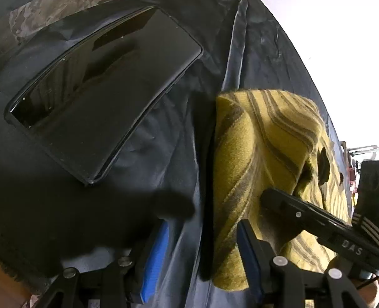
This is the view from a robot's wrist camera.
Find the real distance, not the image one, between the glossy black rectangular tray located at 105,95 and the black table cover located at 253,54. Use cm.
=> 23.3 centimeters.
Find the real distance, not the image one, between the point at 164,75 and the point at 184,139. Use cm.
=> 5.2 centimeters.
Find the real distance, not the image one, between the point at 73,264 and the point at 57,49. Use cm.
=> 13.4 centimeters.
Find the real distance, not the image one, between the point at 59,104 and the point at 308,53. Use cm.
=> 172.7 centimeters.
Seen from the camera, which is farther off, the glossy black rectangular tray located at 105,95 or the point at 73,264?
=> The glossy black rectangular tray located at 105,95.
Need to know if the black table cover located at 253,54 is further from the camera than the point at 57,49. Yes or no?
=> Yes.
